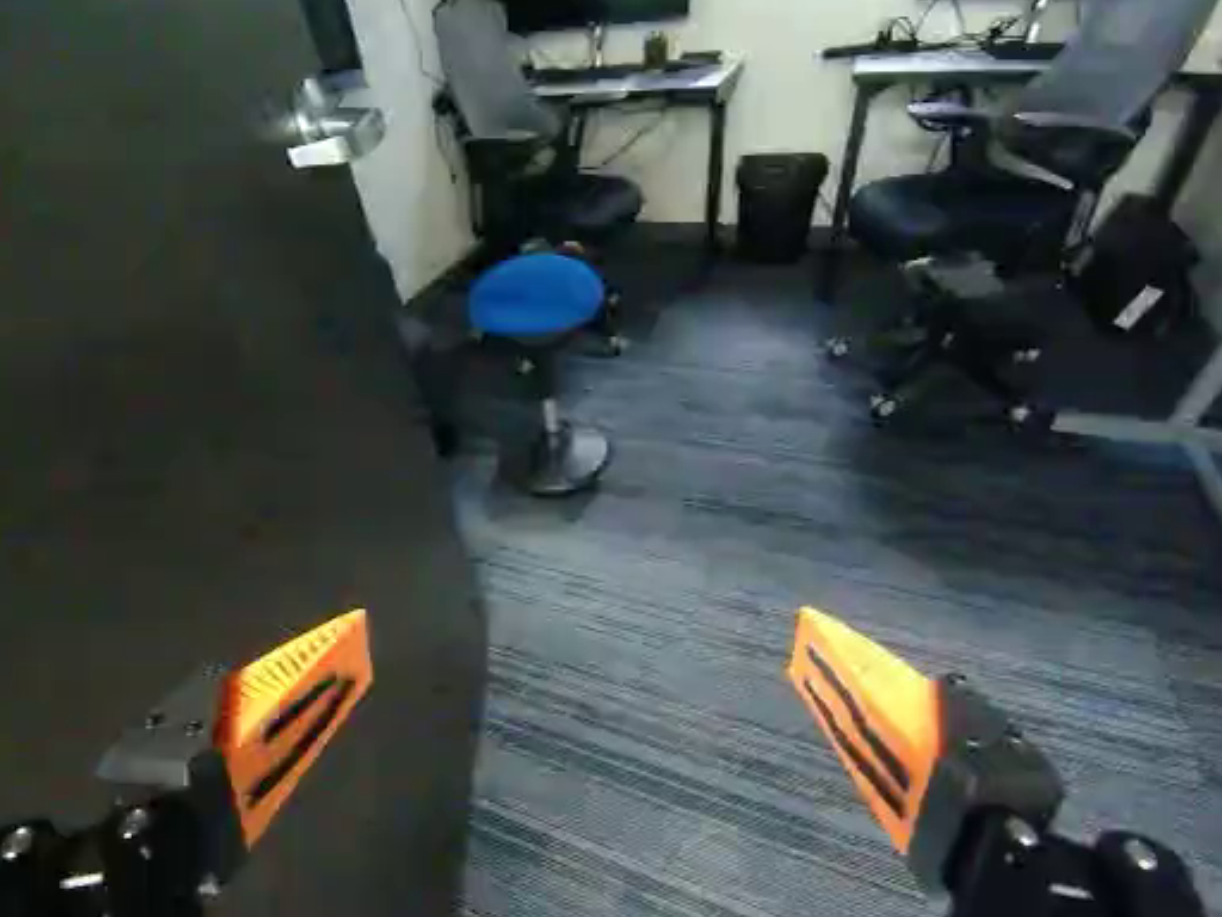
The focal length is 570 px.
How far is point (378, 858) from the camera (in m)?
0.64
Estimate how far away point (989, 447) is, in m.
1.54
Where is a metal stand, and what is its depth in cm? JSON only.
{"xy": [1189, 435], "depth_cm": 136.5}
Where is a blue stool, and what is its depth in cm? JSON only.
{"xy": [535, 299], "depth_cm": 127.1}
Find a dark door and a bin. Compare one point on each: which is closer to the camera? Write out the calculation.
Dark door: pixel (91, 378), depth ≈ 30.8 cm
Bin: pixel (781, 201), depth ≈ 238.2 cm
Depths: 30.8 < 238.2
Closer: dark door
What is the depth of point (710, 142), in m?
2.54
